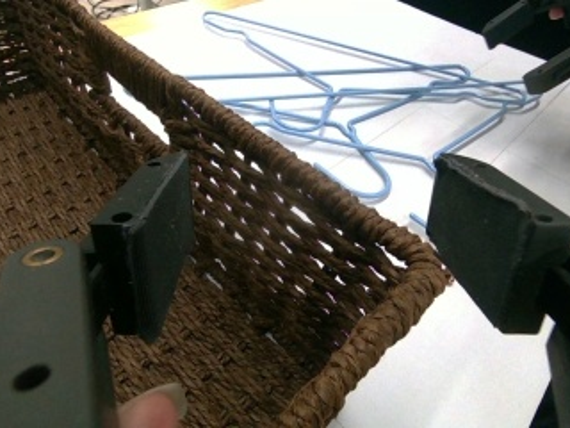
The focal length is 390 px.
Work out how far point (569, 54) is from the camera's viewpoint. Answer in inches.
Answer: 12.0 in.
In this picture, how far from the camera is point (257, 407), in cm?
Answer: 19.2 cm.
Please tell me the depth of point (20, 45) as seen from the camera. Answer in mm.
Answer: 328 mm.
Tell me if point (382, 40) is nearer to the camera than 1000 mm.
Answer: Yes.
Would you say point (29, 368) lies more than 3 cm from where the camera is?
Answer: Yes.
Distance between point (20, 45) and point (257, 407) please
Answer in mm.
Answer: 348 mm.
